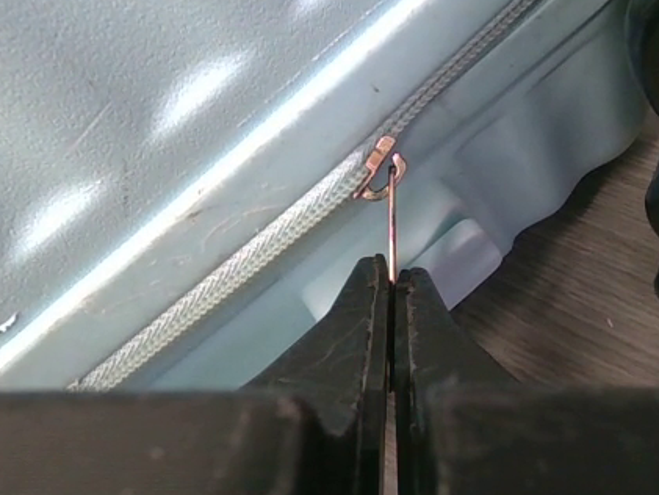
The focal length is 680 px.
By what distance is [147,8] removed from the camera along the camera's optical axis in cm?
9.6

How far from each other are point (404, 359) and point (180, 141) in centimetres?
5.2

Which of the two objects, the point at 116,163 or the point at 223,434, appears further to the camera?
the point at 116,163

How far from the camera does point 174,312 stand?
0.136 m

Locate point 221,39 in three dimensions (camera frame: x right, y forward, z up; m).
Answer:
(-0.016, 0.104, 0.032)

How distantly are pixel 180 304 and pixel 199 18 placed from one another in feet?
0.189

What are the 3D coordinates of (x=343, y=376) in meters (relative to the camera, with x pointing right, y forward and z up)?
(0.002, 0.086, -0.016)

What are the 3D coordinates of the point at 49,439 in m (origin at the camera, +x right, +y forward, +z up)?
(-0.014, 0.036, -0.009)

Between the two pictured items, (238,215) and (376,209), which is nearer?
(238,215)

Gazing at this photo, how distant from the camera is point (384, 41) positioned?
0.115m

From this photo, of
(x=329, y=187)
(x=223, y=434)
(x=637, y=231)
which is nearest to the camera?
(x=223, y=434)

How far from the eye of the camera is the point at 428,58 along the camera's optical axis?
0.399 ft

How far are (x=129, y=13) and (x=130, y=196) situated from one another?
3.2 centimetres

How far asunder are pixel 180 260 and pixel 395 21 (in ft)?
0.189

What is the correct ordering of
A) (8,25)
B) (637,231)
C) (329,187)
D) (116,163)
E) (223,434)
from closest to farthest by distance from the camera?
(223,434)
(8,25)
(116,163)
(329,187)
(637,231)

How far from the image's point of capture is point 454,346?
0.095 metres

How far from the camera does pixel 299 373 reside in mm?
88

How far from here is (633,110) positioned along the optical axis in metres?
0.196

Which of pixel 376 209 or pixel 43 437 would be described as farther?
pixel 376 209

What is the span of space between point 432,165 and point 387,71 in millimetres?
43

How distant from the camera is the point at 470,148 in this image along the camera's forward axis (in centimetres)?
16.3

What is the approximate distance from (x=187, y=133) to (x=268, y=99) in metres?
0.015

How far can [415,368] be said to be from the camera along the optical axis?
8.7 cm
